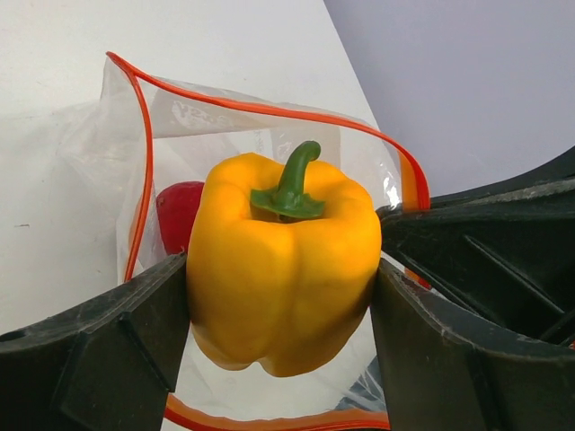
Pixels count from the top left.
point (65, 278) further than 63 centimetres from cam
True or false?
Answer: false
point (490, 254) further than 30 centimetres from cam
True or false?
Answer: false
point (525, 153) further than 100 centimetres from cam
True or false?
Answer: false
point (22, 291) further than 50 centimetres from cam
True or false?
Answer: false
point (90, 238) further than 50 centimetres from cam
True or false?
Answer: false
point (438, 158) further than 50 centimetres from cam
True or false?
Answer: true
Distance, point (438, 158) to point (490, 254)? Round it.
Answer: 60 centimetres
Please estimate how far point (525, 153) lies from point (22, 291). Round it.
Answer: 69 centimetres
